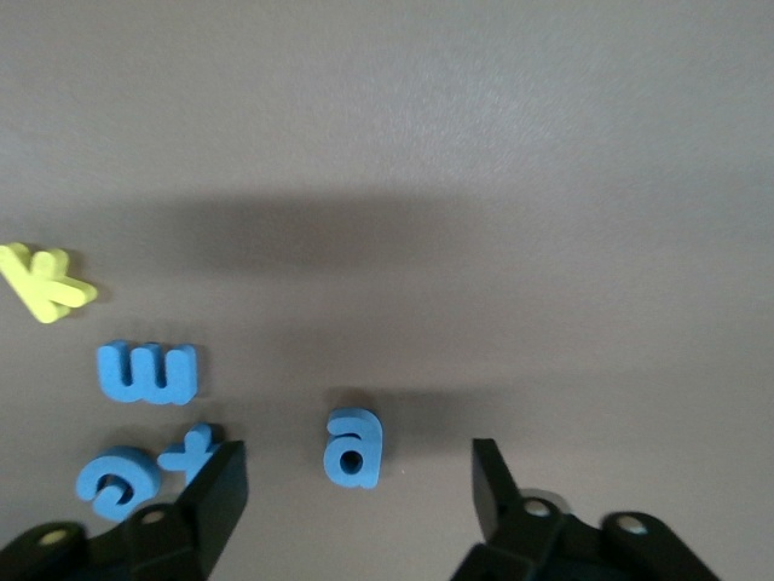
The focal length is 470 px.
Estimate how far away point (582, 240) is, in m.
0.177
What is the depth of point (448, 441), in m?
0.198
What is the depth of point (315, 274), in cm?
18.1
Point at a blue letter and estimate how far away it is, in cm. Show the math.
Location: (353, 453)
Opposite edges: (350, 487), (356, 407)
Apparent span = sqrt((356 - 350)**2 + (487 - 407)**2) = 80 px
Real span ~ 3.4 cm
Depth = focal length * real span / apparent span = 470 * 3.4 / 80 = 20.0 cm
